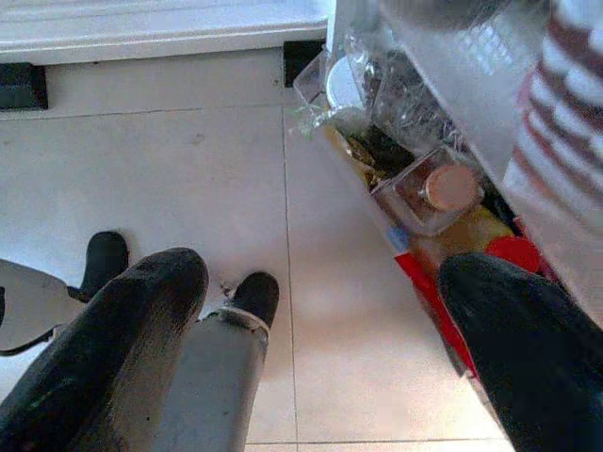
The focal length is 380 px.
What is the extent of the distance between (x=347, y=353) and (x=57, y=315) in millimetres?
420

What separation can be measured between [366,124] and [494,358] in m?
0.336

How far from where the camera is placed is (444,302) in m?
0.099

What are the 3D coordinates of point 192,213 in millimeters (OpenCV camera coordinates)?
(-186, -14, 652)

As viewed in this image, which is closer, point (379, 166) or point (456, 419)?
point (379, 166)

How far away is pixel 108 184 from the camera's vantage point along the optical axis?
2.154ft

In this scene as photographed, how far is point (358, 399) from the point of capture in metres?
0.627

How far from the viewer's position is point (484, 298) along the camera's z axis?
8.2cm

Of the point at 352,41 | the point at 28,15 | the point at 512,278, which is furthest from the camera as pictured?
the point at 28,15

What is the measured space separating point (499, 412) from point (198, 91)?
0.656 meters

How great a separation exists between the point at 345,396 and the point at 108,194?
52.7 centimetres

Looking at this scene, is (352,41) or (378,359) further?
(378,359)

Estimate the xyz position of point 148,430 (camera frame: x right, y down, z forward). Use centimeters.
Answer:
(-2.9, 3.9, 7.2)

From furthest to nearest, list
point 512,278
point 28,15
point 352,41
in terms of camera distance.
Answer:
point 28,15 → point 352,41 → point 512,278

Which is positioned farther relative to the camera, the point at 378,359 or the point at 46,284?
the point at 378,359

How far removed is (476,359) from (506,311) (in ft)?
0.054

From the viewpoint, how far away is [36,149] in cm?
66.4

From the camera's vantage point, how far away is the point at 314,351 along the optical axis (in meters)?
0.635

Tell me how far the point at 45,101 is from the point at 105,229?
0.243 metres

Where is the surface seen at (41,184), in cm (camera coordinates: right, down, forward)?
(-45.5, -6.6, 66.5)

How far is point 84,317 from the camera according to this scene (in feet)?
0.217

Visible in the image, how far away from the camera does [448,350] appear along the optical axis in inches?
22.59

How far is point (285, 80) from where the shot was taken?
62.6 centimetres
